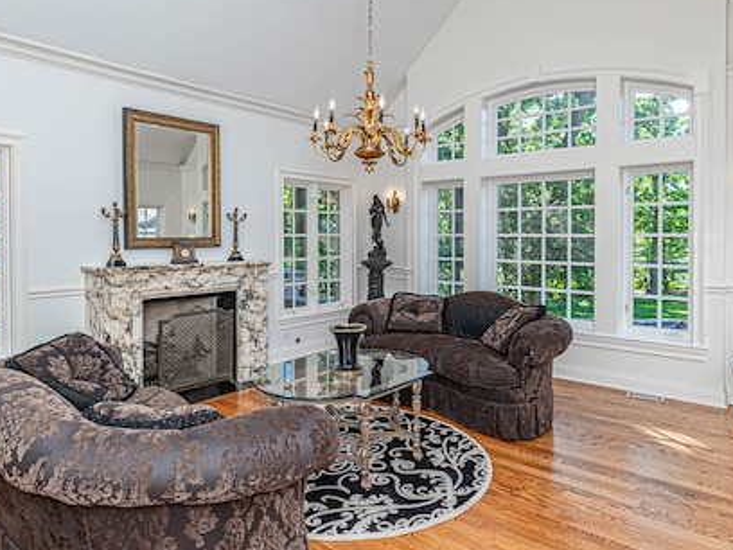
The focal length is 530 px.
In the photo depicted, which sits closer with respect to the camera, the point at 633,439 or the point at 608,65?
the point at 633,439

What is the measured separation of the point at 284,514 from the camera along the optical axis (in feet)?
7.22

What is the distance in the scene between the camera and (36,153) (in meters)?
4.21

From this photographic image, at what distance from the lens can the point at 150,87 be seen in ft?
16.3

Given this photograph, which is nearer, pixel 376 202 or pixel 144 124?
pixel 144 124

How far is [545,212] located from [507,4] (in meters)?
2.43

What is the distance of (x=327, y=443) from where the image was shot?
7.02 feet

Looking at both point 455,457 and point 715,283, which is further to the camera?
point 715,283

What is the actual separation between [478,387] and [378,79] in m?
4.20

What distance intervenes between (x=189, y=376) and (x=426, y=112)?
13.8 ft

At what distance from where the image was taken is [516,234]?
247 inches

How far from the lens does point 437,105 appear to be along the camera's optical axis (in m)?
6.60

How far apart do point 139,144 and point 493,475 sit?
13.5 ft

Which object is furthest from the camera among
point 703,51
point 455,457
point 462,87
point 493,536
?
point 462,87

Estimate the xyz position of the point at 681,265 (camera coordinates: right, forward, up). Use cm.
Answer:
(309, 530, 11)

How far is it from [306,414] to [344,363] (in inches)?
67.7

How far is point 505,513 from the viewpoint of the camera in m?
3.09

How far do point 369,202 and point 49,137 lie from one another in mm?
4148

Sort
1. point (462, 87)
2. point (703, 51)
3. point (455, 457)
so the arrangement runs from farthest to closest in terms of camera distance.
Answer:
point (462, 87), point (703, 51), point (455, 457)

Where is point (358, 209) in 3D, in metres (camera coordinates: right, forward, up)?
(-0.12, 7.38, 0.93)

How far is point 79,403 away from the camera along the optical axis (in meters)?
2.44

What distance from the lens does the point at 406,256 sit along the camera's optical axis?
707 cm

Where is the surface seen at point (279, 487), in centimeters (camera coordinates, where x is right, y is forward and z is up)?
(-34, 206, -81)
